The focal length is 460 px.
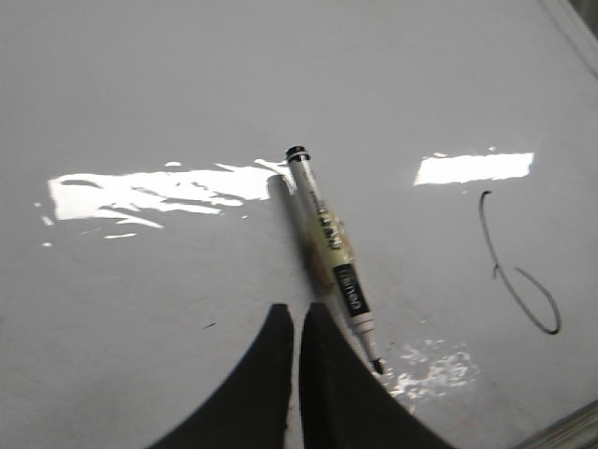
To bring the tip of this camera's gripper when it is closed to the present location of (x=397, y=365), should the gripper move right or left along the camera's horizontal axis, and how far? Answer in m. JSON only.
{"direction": "right", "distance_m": 0.055}

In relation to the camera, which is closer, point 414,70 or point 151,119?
point 151,119

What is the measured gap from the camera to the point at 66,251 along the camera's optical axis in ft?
0.727

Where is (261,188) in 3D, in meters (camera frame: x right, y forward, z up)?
(-0.024, 0.285, 0.011)

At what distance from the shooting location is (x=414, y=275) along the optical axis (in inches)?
11.42

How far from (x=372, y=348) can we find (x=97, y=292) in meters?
0.140

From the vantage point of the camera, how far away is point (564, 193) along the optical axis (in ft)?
1.293

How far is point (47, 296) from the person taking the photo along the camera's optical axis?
20.9 cm

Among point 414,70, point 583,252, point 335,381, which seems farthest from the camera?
point 414,70

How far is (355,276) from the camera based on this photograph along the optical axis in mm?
251

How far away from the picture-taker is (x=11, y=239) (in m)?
0.214

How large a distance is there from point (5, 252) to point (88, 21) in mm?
159

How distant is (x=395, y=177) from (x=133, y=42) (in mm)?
197

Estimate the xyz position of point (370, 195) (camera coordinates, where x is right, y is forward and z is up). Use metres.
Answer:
(0.048, 0.312, 0.007)

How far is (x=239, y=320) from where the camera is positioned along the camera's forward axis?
240mm

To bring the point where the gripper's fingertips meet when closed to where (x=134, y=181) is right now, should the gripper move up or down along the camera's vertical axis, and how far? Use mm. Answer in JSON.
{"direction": "up", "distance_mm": 47}

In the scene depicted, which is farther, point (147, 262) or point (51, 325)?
point (147, 262)

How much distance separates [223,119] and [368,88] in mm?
133

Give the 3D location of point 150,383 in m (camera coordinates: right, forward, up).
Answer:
(-0.067, 0.209, -0.080)

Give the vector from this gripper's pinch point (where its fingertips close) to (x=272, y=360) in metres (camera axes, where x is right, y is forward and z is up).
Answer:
(-0.005, -0.032, 0.005)

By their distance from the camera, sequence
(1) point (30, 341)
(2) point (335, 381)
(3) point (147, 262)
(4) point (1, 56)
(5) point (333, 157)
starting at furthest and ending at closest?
(5) point (333, 157), (4) point (1, 56), (3) point (147, 262), (1) point (30, 341), (2) point (335, 381)

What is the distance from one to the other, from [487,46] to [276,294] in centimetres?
37.6

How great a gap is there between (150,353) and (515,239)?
26.5 centimetres

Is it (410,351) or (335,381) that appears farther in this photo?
(410,351)

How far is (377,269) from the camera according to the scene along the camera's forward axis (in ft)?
0.921

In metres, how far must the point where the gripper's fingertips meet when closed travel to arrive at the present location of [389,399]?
0.046

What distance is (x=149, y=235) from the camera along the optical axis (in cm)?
24.2
